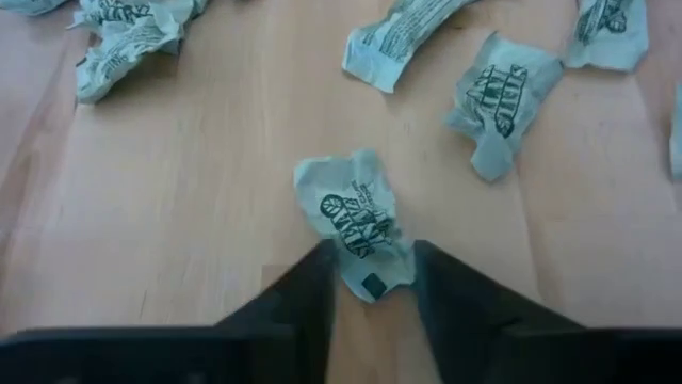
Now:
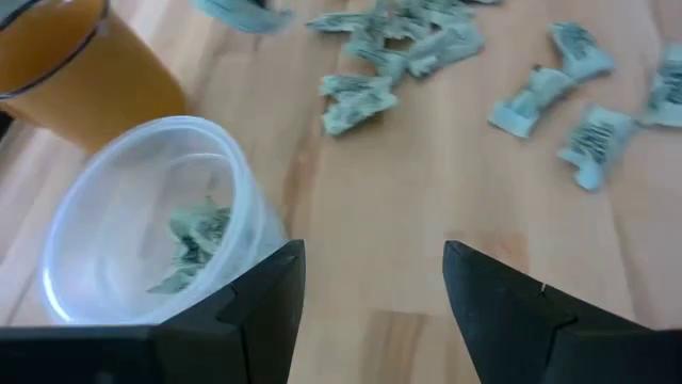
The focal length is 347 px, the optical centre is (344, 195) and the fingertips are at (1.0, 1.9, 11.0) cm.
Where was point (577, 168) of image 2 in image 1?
[473, 145]
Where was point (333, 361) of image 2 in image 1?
out of view
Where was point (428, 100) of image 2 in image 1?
[252, 36]
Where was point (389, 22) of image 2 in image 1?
out of view
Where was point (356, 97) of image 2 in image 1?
[126, 32]
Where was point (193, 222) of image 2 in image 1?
out of view
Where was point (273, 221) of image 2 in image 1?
out of view
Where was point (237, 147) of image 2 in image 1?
out of view
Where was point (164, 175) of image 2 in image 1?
out of view
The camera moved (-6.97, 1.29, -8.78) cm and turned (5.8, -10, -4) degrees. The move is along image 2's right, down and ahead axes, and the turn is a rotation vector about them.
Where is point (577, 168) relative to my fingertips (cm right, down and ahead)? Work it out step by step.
Match in image 1: (473, 145)
Lens distortion: small, but the shift is too small to rely on once the turn is undone
Depth ≈ 19.9 cm
Right of the camera = (x - centre x) * depth / focal length = (577 - 344) * 19.9 / 347 = 13.4 cm
Down from the camera = (y - centre y) * depth / focal length = (168 - 195) * 19.9 / 347 = -1.5 cm
From the fingertips = (right, down, depth) - fingertips = (13.4, -1.5, 19.9) - (1.0, 1.9, 11.0) = (12.4, -3.4, 8.9) cm
Would closing now pinch that exact spot? no
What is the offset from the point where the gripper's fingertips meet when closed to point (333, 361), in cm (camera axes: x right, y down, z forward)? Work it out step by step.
Match in image 1: out of view, so can't triangulate
Depth ≈ 18.8 cm
Right of the camera = (x - centre x) * depth / focal length = (333 - 344) * 18.8 / 347 = -0.6 cm
Down from the camera = (y - centre y) * depth / focal length = (361 - 195) * 18.8 / 347 = 9.0 cm
From the fingertips = (right, down, depth) - fingertips = (-0.6, 9.0, 18.8) - (1.0, 1.9, 11.0) = (-1.6, 7.1, 7.8) cm
Would closing now pinch that exact spot? no
